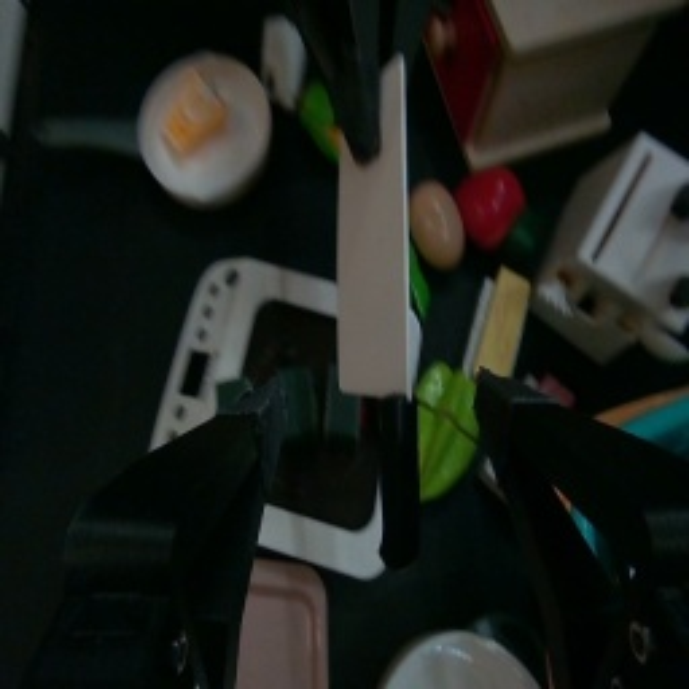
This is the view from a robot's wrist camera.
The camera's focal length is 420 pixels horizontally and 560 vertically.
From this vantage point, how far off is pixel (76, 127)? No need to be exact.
37 centimeters
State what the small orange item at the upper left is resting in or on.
The small orange item is in the round white pan.
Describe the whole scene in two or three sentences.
A dimly lit dark surface is scattered with what look like toy kitchen items, including a white pan, toy food and a boxy toy appliance. Black gripper fingers reach in from the lower left and lower right. A pale, flat blade with a black handle is in the middle of the view.
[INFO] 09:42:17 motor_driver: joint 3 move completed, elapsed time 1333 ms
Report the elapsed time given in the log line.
1333 ms
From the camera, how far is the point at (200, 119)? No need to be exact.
38 centimeters
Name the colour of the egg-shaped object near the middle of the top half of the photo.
Light brown
